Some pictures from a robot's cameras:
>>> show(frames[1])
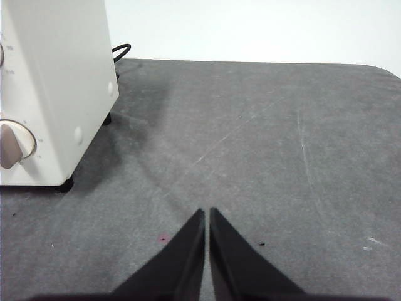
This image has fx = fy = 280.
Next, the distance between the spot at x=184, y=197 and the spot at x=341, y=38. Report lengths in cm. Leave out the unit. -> 56.9
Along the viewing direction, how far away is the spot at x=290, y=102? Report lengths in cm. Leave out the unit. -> 50.2
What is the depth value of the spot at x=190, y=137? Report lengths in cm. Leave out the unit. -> 39.5
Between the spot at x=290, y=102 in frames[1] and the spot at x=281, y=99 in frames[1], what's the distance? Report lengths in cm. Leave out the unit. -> 1.8
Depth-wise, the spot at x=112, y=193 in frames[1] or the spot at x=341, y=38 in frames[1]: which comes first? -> spot at x=112, y=193 in frames[1]
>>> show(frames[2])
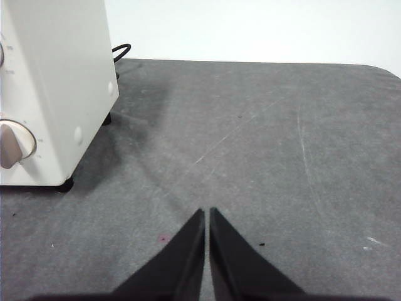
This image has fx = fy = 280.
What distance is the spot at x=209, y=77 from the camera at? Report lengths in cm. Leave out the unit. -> 59.3
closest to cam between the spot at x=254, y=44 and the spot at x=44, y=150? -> spot at x=44, y=150
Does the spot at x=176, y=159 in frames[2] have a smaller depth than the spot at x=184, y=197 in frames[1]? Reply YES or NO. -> NO
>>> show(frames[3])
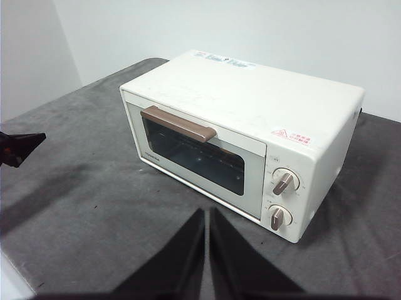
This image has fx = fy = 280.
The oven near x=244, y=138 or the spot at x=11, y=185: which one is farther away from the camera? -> spot at x=11, y=185
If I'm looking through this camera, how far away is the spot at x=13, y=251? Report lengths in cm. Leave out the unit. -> 48.6
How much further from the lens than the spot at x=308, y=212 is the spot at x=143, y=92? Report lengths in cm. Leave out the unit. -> 6.6
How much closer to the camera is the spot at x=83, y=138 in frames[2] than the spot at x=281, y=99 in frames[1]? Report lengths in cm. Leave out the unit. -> 21.4
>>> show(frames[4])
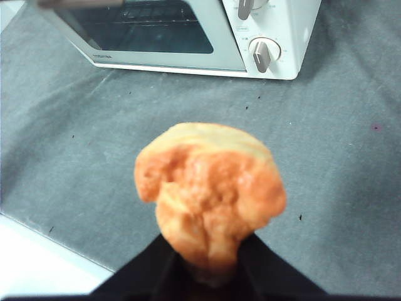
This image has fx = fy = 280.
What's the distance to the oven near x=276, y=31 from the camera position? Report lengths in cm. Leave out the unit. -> 29.4
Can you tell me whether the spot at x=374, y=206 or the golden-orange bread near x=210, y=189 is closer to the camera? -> golden-orange bread near x=210, y=189
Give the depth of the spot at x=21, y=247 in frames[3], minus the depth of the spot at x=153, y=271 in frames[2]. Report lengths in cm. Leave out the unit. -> 41.7
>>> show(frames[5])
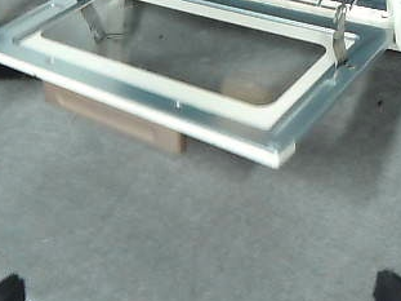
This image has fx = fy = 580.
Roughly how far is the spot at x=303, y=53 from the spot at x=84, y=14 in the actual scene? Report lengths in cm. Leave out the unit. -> 22.7
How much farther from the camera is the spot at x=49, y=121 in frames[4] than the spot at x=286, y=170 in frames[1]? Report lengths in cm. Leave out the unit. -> 19.3
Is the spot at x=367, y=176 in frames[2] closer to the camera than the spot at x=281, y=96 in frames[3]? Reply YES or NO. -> YES
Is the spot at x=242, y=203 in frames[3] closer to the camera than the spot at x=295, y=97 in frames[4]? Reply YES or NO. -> NO
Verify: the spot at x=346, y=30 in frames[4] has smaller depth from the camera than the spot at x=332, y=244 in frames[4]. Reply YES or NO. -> NO
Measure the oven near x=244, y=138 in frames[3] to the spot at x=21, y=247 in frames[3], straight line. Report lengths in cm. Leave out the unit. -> 43.1
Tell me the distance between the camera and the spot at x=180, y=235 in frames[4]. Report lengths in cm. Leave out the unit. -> 8.2
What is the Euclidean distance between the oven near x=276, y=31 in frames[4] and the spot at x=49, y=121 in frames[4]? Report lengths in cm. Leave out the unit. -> 44.1
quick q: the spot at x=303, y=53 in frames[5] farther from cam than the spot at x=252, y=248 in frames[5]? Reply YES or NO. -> YES
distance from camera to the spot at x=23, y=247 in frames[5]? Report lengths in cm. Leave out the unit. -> 47.3
